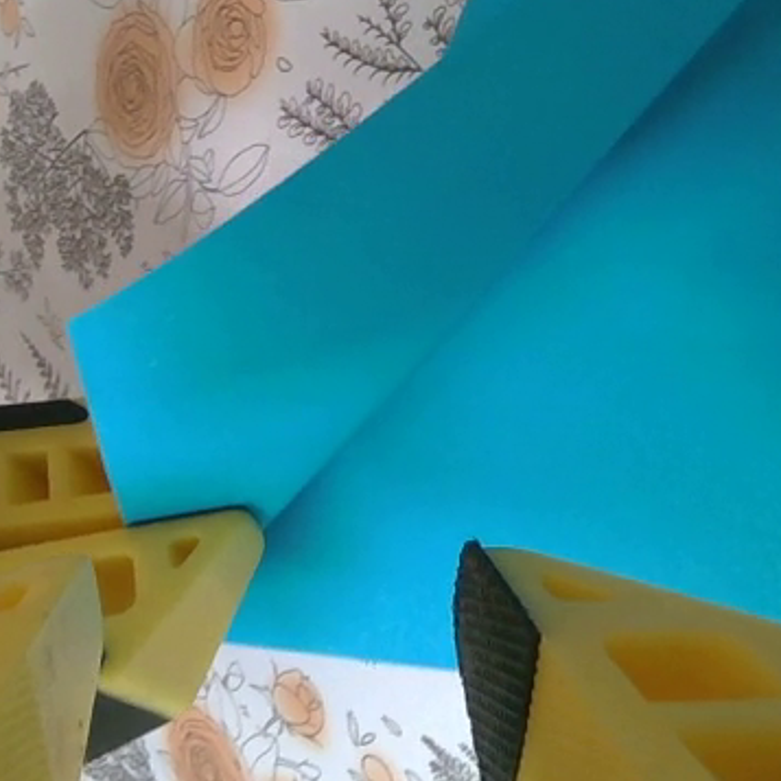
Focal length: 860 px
Is the paper seen at (618, 309) left or right of the gripper, and by how much? Answer in inches. -> right 2.1
Is the paper seen at (618, 309) higher or lower than the gripper's aim point in the wrist camera, and by what distance? Answer in inches. -> up 0.4
